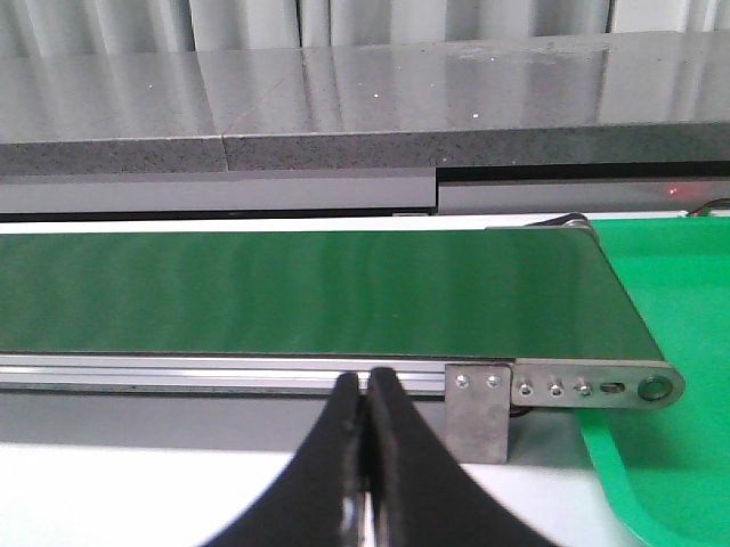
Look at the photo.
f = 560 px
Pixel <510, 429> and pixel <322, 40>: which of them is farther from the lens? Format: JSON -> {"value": "pixel <322, 40>"}
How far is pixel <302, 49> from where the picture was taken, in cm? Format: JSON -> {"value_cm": 101.6}
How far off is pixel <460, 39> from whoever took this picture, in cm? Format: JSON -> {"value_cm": 102.9}
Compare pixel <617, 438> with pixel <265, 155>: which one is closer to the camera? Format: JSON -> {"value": "pixel <617, 438>"}
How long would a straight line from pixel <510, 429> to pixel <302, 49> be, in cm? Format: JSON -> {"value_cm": 86.2}
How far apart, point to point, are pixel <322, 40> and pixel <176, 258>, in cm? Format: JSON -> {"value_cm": 74.6}
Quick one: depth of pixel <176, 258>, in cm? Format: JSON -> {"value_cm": 40.3}
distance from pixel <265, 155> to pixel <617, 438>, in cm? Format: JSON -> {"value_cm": 41.2}
